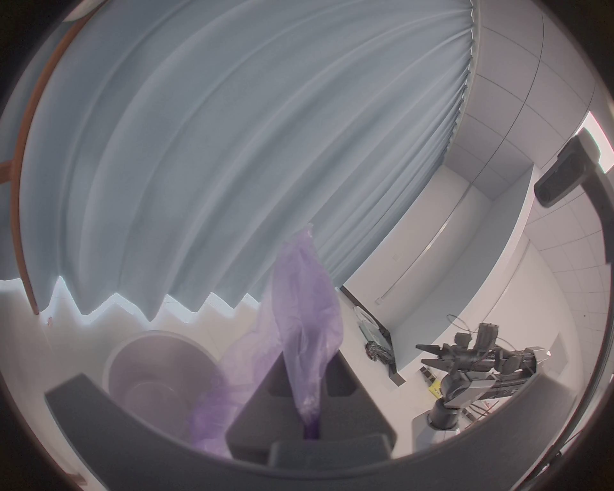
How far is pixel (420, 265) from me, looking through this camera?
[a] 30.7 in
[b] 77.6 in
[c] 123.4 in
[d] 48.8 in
[b]
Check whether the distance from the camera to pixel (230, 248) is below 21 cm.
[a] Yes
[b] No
[b]
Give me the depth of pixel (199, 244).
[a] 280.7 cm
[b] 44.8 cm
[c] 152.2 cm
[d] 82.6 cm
[b]
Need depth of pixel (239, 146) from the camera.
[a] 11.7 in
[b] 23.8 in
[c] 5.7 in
[a]
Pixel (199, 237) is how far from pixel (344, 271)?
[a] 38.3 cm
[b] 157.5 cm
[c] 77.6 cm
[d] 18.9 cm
[b]
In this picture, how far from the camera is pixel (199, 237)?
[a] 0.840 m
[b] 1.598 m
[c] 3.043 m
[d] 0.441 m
[d]
